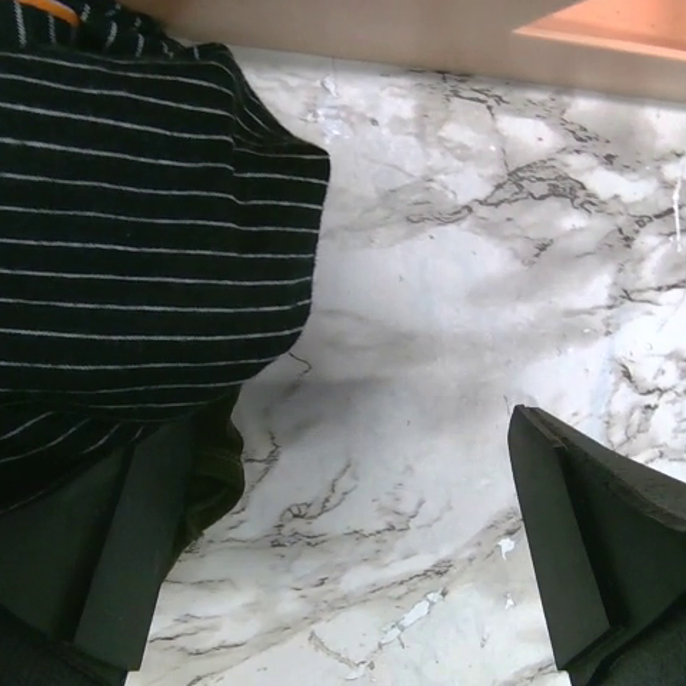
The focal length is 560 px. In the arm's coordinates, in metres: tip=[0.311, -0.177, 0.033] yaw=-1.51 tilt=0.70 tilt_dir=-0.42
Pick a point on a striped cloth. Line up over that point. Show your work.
Striped cloth: at (117, 210)
Spot straight below the gripper: (326, 396)
Gap right in the image ~ -0.050 m
Gap up in the image ~ 0.055 m
Image right, in the arm's axes = (cos(yaw), sin(yaw)) = (cos(-1.51), sin(-1.51)) = (0.061, -0.998)
Image up, in the arm's axes = (-sin(yaw), cos(yaw)) = (0.998, 0.061)
Move = gap right * image right + gap up * image up = -0.050 * (0.061, -0.998) + 0.055 * (0.998, 0.061) = (0.052, 0.053) m
New position = tip + move = (0.311, -0.177) + (0.052, 0.053) = (0.363, -0.124) m
Distance to move = sqrt(0.052**2 + 0.053**2) = 0.074 m
Lined up to begin with (within 0.02 m)? 0.074 >= 0.02, so no
